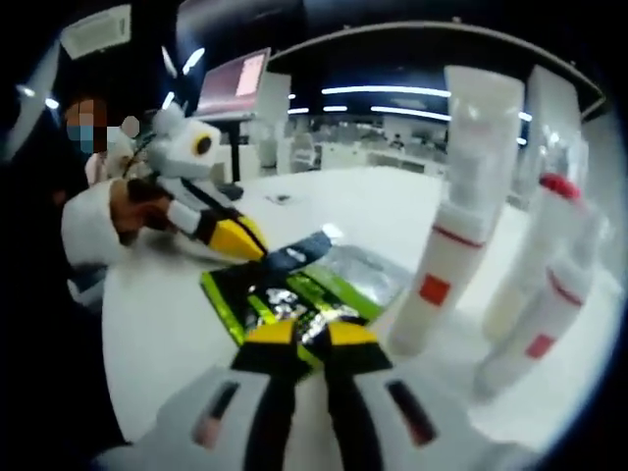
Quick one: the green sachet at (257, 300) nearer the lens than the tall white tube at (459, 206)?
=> No.
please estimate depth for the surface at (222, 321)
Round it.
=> 5 in.
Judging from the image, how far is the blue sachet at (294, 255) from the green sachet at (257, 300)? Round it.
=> 3 in.
